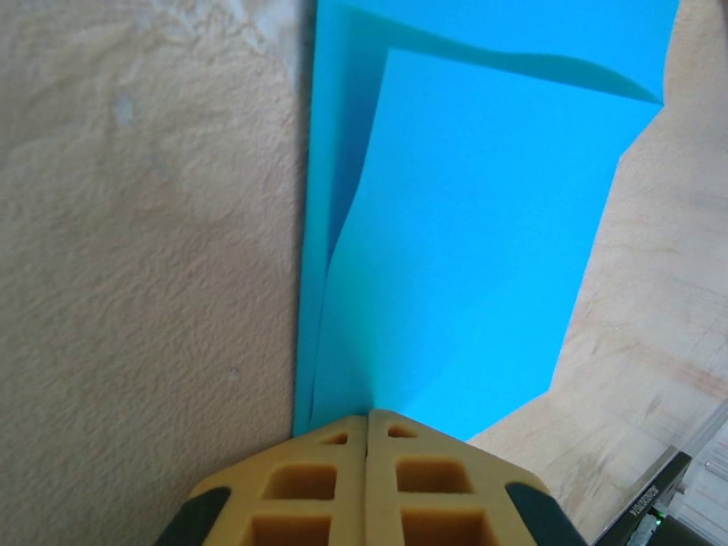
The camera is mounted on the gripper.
From the viewpoint of this photo, the paper at (478, 228) is 9.2 cm away.
The point at (678, 453) is at a depth of 42.6 cm.
Measured point to point, the paper at (478, 228) and the point at (478, 365) are 4.0 cm apart.
